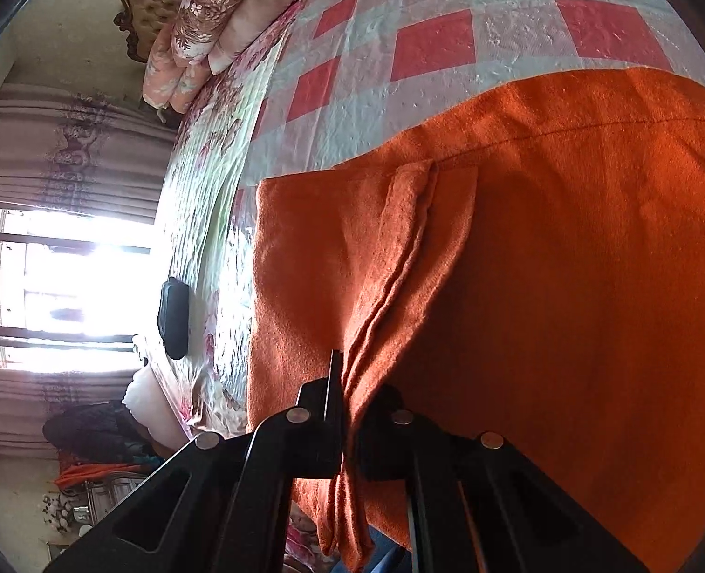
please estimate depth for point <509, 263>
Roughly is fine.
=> Depth: 10 cm.
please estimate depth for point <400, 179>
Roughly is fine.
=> Depth: 13 cm.
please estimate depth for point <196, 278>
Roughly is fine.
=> Depth: 71 cm.
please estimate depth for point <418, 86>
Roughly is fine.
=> Depth: 14 cm.
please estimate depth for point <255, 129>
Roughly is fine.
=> Depth: 27 cm.
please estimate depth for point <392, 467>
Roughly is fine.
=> Depth: 7 cm.
